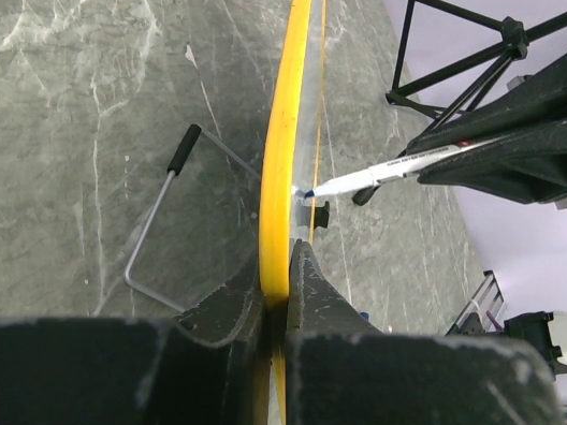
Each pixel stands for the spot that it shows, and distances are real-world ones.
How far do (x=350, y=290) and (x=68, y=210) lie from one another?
1.017ft

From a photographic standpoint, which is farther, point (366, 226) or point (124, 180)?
point (366, 226)

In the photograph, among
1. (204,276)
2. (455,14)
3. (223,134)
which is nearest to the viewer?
(204,276)

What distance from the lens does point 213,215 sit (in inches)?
14.16

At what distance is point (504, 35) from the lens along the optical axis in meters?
0.555

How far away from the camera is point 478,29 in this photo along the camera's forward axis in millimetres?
803

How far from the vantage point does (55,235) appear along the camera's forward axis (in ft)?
0.860

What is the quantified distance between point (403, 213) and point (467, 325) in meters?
0.233

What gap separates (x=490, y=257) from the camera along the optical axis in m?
0.877

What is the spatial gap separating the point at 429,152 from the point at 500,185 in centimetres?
4.8

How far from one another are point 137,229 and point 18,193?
0.077 m

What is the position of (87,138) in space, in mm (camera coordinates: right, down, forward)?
(-136, -51, 295)

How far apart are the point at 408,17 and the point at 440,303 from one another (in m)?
0.463

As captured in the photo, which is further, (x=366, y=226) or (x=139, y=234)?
(x=366, y=226)

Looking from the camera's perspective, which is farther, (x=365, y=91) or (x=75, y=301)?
(x=365, y=91)

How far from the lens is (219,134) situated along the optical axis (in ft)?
1.286

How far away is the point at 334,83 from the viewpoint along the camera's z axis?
591 millimetres

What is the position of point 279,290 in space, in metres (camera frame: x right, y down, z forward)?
(-0.001, 0.018, 0.099)

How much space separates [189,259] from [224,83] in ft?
0.614

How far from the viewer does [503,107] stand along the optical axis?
7.28 inches

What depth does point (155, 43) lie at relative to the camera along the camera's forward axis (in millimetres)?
364

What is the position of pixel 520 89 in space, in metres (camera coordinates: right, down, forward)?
(0.108, -0.056, 0.184)

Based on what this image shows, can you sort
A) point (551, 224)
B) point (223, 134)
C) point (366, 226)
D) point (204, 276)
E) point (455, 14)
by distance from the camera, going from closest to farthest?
1. point (204, 276)
2. point (223, 134)
3. point (366, 226)
4. point (455, 14)
5. point (551, 224)
